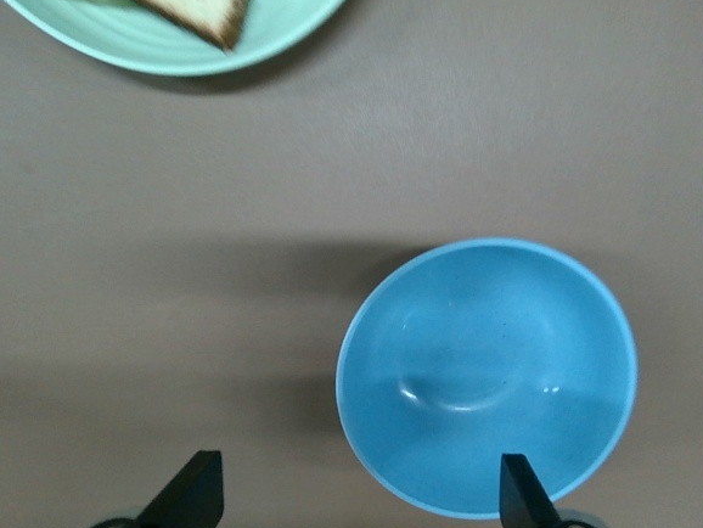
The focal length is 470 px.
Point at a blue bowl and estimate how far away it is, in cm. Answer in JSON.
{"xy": [490, 349], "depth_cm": 25.3}
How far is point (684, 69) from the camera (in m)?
0.234
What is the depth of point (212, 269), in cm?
25.2
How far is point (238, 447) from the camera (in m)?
0.275
